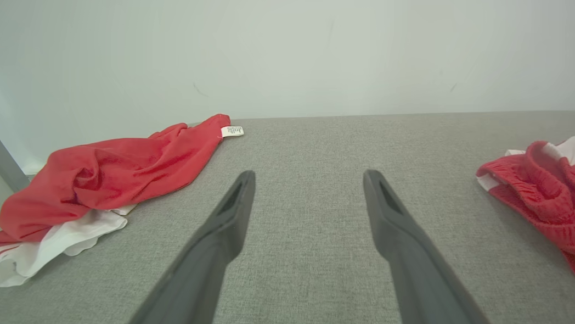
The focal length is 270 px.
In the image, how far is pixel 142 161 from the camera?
34.0cm

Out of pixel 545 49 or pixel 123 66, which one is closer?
pixel 545 49

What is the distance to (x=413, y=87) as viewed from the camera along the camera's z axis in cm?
57.3

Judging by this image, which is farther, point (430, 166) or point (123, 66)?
point (123, 66)

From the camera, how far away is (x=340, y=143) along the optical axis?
0.359 m

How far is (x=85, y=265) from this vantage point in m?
0.243

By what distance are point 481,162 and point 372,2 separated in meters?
0.391

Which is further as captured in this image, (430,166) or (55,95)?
(55,95)

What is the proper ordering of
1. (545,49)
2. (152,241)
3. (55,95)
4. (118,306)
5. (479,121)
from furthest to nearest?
(55,95) → (545,49) → (479,121) → (152,241) → (118,306)

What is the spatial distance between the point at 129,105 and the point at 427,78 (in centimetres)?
71.3

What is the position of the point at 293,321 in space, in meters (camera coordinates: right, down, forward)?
(0.004, 0.110, 0.177)

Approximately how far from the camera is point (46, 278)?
0.784 feet

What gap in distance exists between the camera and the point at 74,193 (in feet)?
0.868

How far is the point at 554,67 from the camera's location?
508mm

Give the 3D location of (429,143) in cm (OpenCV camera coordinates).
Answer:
(18.2, -2.4, 32.8)

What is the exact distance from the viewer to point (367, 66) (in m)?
0.566

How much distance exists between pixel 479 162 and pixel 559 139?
140 millimetres

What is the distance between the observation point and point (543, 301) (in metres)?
0.159

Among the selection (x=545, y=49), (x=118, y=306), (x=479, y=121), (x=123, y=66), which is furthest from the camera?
(x=123, y=66)

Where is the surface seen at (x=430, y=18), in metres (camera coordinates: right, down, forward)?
(0.283, -0.284, 0.506)

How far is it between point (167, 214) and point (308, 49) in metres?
0.444

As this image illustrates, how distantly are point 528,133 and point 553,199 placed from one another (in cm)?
21.6

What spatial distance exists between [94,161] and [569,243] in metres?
0.425
